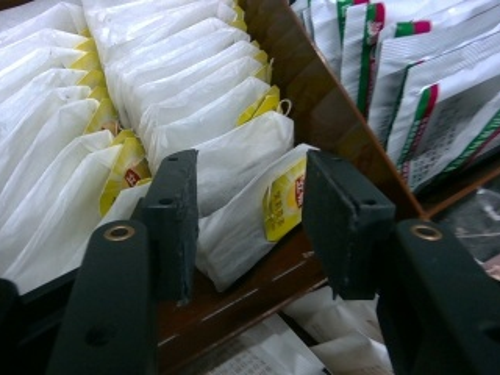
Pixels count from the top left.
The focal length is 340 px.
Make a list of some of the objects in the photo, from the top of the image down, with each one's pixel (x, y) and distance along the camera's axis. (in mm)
1. white sachet packet: [141, 72], 112 mm
2. white sachet packet: [219, 83], 119 mm
3. white sachet packet: [153, 92], 111 mm
4. white sachet packet: [217, 117], 117 mm
5. white sachet packet: [227, 163], 115 mm
6. white sachet packet: [71, 221], 100 mm
7. white sachet packet: [233, 238], 114 mm
8. white sachet packet: [355, 352], 95 mm

